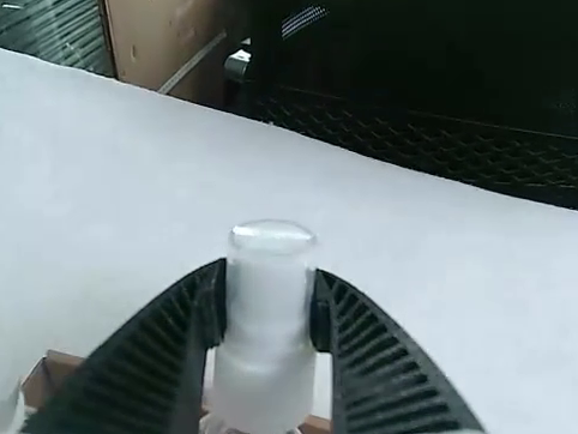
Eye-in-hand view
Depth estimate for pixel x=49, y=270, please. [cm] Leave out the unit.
29.4
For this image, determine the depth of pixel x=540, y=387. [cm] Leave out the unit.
27.5
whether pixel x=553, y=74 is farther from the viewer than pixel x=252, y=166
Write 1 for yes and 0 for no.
1
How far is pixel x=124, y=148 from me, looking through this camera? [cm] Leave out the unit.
37.5
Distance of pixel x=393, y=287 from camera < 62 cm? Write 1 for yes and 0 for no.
1
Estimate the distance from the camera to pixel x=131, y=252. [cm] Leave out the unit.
30.8
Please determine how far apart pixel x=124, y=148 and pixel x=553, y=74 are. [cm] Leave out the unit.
36.8
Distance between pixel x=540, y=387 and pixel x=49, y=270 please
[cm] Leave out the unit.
26.4
